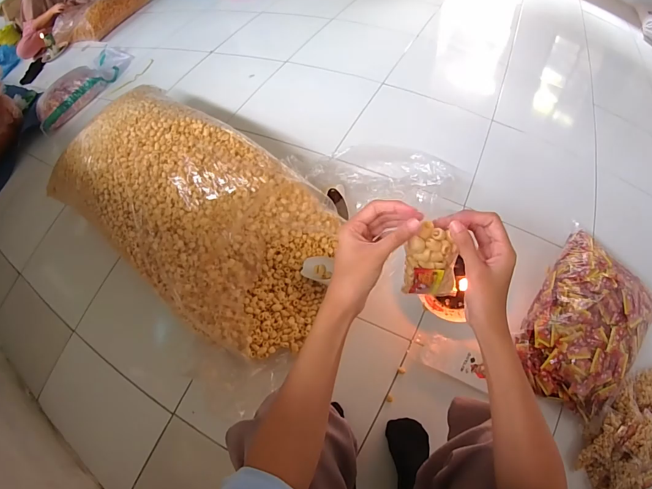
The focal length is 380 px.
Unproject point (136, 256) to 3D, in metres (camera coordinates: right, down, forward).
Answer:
(-0.413, 0.024, 0.743)

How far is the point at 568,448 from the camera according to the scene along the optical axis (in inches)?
25.25

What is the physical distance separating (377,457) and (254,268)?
0.473m

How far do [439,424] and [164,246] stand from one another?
68.3cm

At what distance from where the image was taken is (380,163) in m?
1.020

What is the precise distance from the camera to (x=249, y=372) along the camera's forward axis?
27.23 inches

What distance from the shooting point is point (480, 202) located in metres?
0.924

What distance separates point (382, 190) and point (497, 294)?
57.0 cm

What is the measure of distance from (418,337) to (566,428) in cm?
42.6

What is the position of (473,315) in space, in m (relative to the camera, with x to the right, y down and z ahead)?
(0.139, 0.067, 0.332)

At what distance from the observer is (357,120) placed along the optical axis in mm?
1128

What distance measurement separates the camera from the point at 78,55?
1.670m

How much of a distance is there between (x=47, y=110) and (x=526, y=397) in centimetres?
187.3

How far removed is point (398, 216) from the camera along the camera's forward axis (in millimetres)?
359

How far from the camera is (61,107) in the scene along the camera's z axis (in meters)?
1.267

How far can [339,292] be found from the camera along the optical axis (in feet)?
1.150

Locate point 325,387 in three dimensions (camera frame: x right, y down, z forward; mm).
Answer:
(-1, 134, 336)

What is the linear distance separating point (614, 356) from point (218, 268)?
90.4cm
